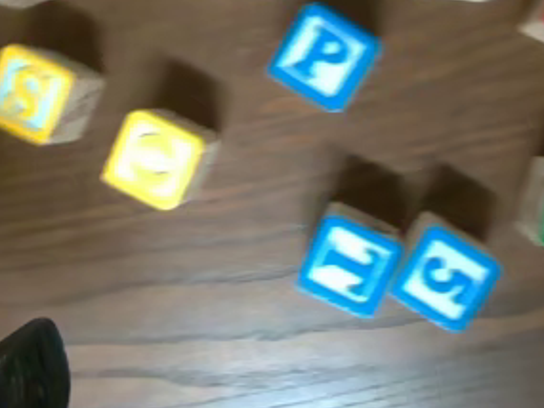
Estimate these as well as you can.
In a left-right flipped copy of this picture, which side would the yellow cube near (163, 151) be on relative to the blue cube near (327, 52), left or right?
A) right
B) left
A
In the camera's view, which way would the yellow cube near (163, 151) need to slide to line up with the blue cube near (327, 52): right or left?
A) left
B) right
B
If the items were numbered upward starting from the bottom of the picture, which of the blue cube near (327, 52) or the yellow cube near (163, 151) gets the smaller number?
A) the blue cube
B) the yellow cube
B
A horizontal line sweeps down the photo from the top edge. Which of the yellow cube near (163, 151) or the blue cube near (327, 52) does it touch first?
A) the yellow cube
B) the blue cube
B
